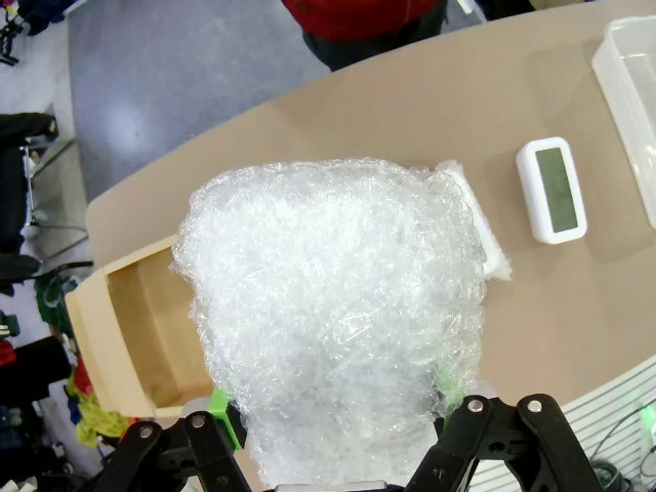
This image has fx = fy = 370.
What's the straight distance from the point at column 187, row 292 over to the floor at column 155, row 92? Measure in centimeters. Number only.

144.5

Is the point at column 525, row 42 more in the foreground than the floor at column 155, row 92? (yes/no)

Yes

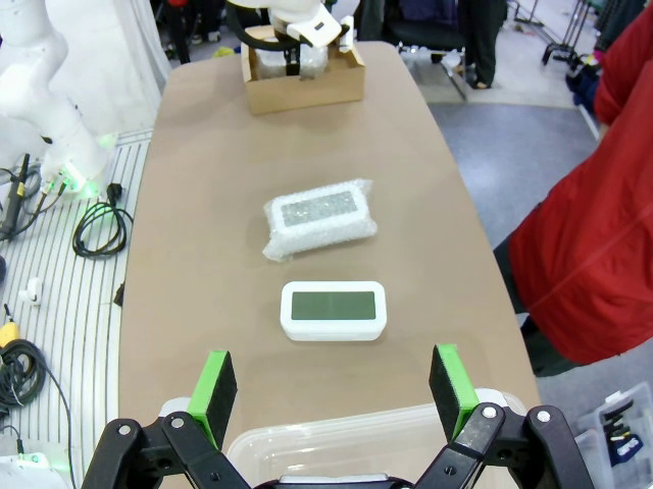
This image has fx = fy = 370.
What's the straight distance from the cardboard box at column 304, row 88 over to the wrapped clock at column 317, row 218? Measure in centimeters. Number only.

32.9

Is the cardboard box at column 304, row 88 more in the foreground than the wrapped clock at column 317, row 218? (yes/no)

No

